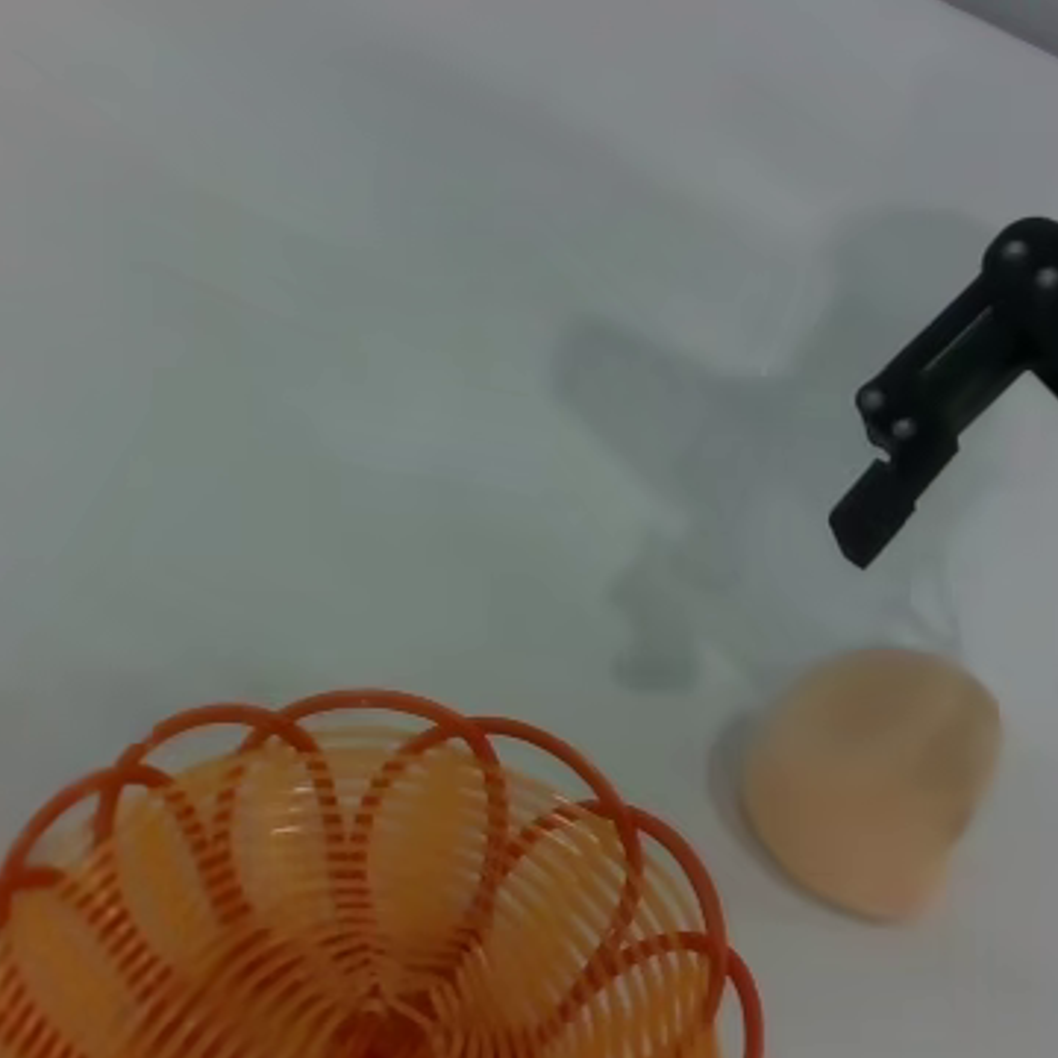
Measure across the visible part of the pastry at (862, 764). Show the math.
True span: about 6.0 cm
Edges: (801, 889), (919, 652)
Apparent span = sqrt((919 - 801)^2 + (889 - 652)^2) = 265 px
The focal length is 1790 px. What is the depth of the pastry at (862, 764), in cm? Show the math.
Depth = focal length * true span / apparent span = 1790 * 6.0 / 265 = 40.5 cm
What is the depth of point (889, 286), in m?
0.60
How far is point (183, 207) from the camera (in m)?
0.51
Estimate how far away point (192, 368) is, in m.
0.47
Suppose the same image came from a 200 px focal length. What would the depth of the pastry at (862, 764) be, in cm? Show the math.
Depth = focal length * true span / apparent span = 200 * 6.0 / 265 = 4.5 cm
